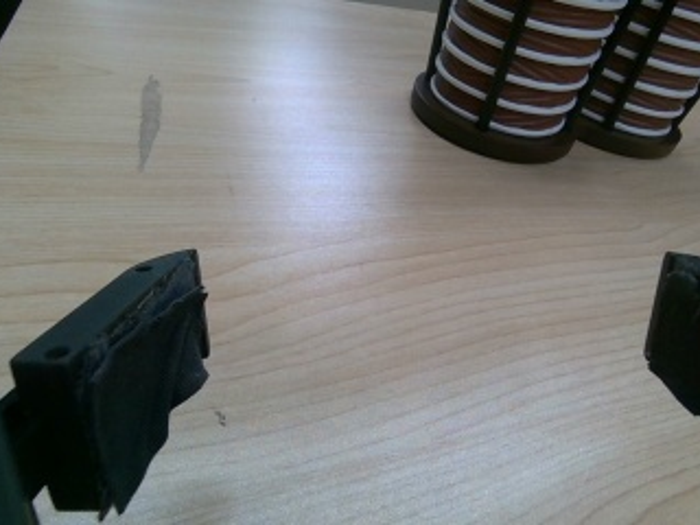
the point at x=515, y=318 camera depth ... 17 centimeters.
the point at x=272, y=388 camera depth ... 14 centimeters.
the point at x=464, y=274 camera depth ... 19 centimeters.
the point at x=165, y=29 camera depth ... 32 centimeters.
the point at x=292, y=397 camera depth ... 14 centimeters.
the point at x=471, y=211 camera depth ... 22 centimeters.
